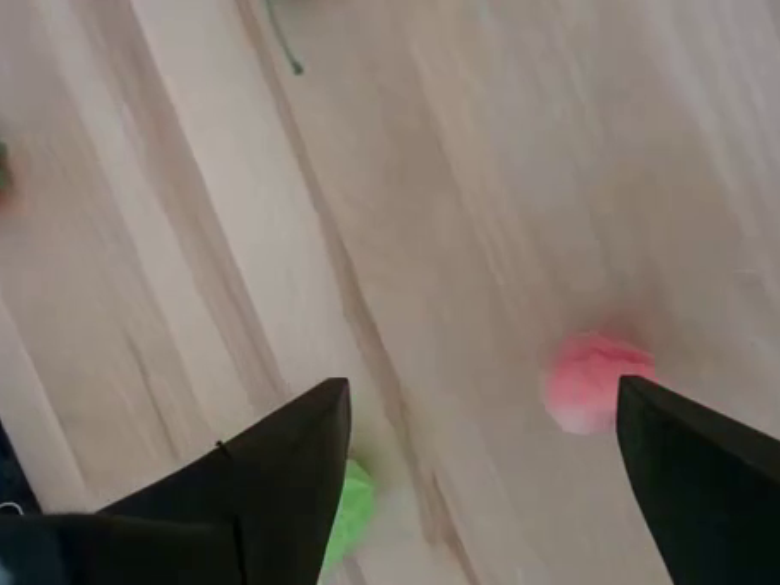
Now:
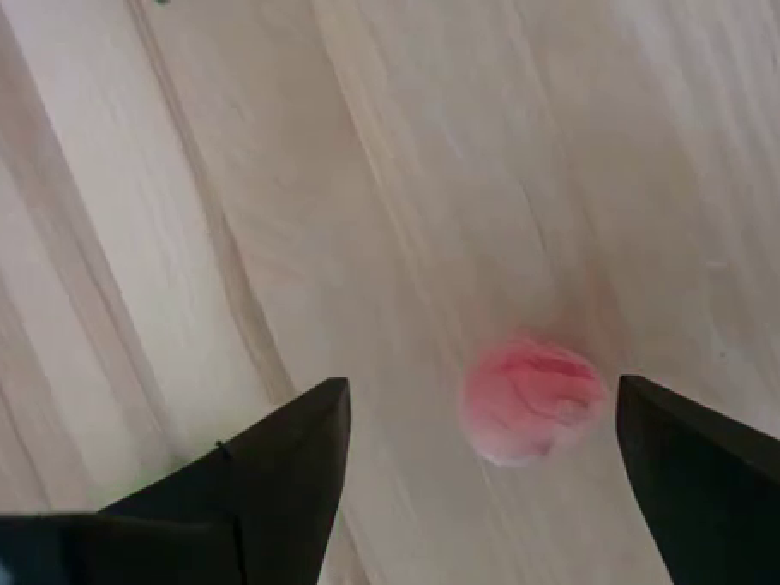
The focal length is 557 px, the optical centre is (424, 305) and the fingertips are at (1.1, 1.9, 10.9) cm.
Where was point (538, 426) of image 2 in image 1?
[607, 404]
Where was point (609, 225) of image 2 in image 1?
[659, 241]
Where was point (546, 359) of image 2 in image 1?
[612, 349]
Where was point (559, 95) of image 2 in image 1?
[616, 138]
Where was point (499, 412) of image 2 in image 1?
[574, 393]
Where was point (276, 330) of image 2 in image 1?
[383, 329]
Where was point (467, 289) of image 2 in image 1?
[543, 294]
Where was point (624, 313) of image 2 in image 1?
[673, 311]
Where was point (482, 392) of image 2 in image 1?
[560, 377]
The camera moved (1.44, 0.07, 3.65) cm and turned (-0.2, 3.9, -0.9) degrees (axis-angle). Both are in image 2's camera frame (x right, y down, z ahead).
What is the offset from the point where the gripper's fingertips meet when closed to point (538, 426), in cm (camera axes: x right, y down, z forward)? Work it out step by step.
Same point in image 1: (607, 404)
Lens distortion: small
Without the rotation = (607, 404) rotated by (0.2, -3.9, 0.9) degrees = (564, 403)
Parallax in x = 564 - 538 = 26 px
Pixels from centre = 564 - 424 = 140 px
Depth = (focal length * move right - pixels from centre * move ahead) / parallax = (557 * 1.44 - 140 * 3.65) / 26 = (802.08 - 511) / 26 = 291.08 / 26 = 11.2 cm
Right of the camera = (x - centre x) * depth / focal length = (538 - 424) * 11.2 / 557 = 2.3 cm
Down from the camera = (y - centre y) * depth / focal length = (426 - 305) * 11.2 / 557 = 2.4 cm
From the fingertips = (right, down, depth) - fingertips = (2.3, 2.4, 11.2) - (1.1, 1.9, 10.9) = (1.2, 0.5, 0.3) cm
Would the fingertips close on that exact spot? yes
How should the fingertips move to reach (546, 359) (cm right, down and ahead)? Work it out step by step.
Same point in image 1: (612, 349)
Lens distortion: small
Without the rotation = (612, 349) rotated by (0.2, -3.9, 0.9) degrees = (570, 349)
Parallax in x = 570 - 546 = 24 px
Pixels from centre = 570 - 424 = 146 px
Depth = (focal length * move right - pixels from centre * move ahead) / parallax = (557 * 1.44 - 146 * 3.65) / 24 = (802.08 - 532.9) / 24 = 269.18 / 24 = 11.2 cm
Right of the camera = (x - centre x) * depth / focal length = (546 - 424) * 11.2 / 557 = 2.5 cm
Down from the camera = (y - centre y) * depth / focal length = (359 - 305) * 11.2 / 557 = 1.1 cm
From the fingertips = (right, down, depth) - fingertips = (2.5, 1.1, 11.2) - (1.1, 1.9, 10.9) = (1.4, -0.8, 0.3) cm
Would the fingertips close on that exact spot? maybe
